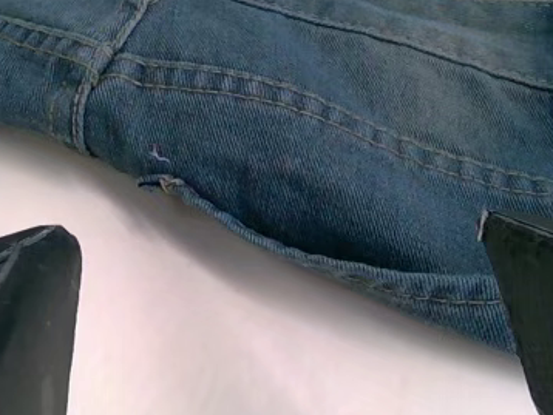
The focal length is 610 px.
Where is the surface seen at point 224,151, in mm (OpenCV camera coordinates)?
(-15, -16, 169)

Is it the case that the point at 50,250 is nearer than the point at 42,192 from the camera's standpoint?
Yes

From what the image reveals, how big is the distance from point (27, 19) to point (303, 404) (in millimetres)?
149

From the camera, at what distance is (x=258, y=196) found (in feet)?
0.55

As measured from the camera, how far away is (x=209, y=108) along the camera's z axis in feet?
0.57

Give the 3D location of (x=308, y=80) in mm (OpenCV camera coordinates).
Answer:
(9, -38, 182)

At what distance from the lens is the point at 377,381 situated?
156 millimetres

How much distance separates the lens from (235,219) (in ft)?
0.56

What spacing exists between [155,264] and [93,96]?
53 millimetres

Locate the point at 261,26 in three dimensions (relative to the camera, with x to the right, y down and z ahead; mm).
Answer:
(-5, -58, 194)

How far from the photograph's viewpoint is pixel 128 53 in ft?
0.60

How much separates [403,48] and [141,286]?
0.380ft

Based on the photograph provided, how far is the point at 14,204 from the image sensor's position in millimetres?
178

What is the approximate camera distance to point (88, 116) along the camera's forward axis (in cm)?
17.4

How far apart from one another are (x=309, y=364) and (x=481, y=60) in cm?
12.0

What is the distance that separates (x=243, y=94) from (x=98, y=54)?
0.05m

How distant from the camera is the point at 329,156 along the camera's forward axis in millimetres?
169

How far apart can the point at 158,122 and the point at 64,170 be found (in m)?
0.04

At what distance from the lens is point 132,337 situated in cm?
15.6

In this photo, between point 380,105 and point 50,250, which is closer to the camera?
point 50,250

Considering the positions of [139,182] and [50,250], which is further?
[139,182]
